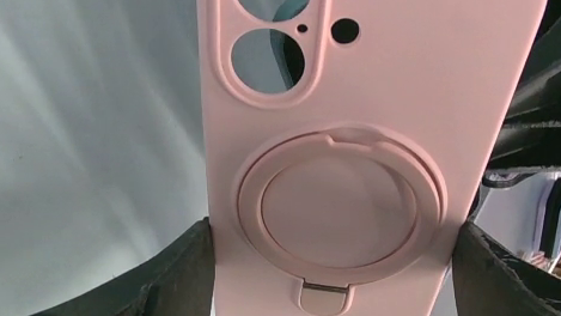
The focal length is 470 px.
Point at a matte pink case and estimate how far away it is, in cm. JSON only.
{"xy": [424, 53], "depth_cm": 10.5}
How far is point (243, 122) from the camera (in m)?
0.116
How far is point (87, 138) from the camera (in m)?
0.133
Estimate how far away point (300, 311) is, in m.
0.153
